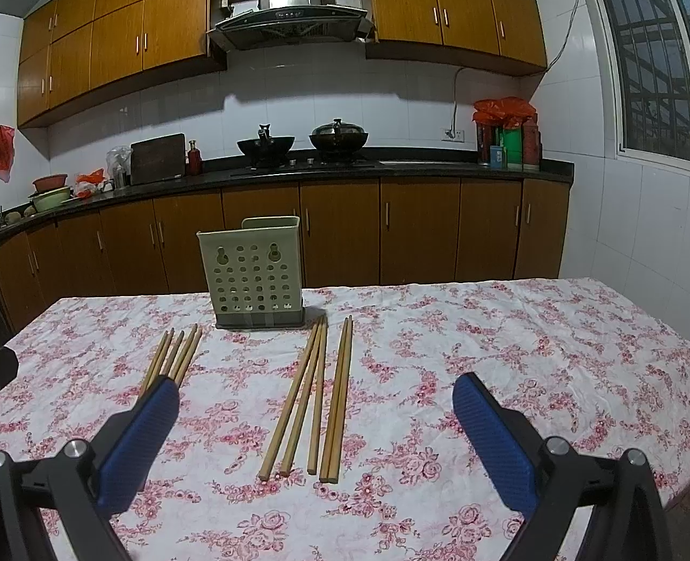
(1) Looking at this photo, what's the depth of pixel (550, 402)? Use cm. Just the number.
Solution: 29.1
(2) What's the length of the vector from pixel (332, 32) to pixel (319, 507)? Use cm. Just the number.
Solution: 211.8
(3) Between pixel (195, 489) and pixel (318, 241), how much farther out is the latter? Use cm. Just the number.
Solution: 140.0
(4) From the camera's point of view, which is nearer: pixel (319, 507) or pixel (332, 32)?
Solution: pixel (319, 507)
(5) is the camera less than 60 centimeters away from pixel (316, 443)
Solution: Yes
(6) Pixel (125, 498) — depth? Use cm. Just the number.
Solution: 6.0
(7) Determine the distance from pixel (125, 498) to pixel (195, 489). Use cm. Just the number.
Solution: 19.6
(8) How far apart are pixel (316, 443) and pixel (318, 241) in real space, point to point? Use cm. Just the number.
Solution: 138.8
